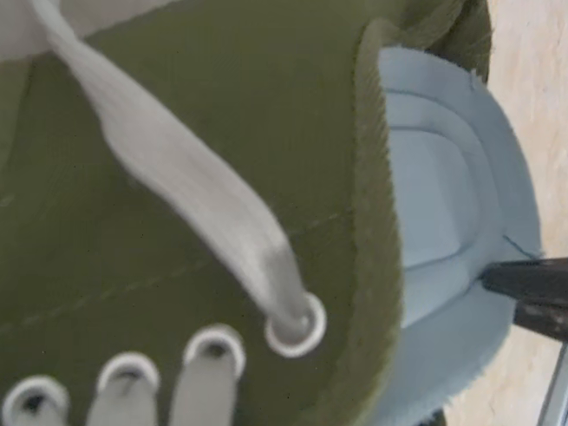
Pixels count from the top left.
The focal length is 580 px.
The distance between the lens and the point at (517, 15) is 30.4 centimeters.
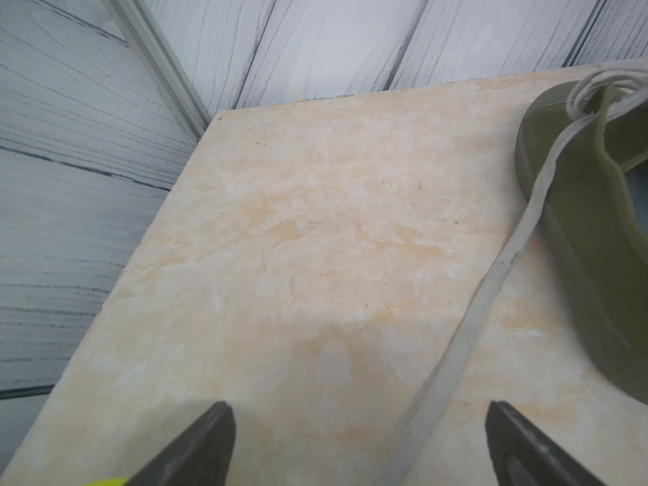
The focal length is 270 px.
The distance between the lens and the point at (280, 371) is 17.7 centimeters.
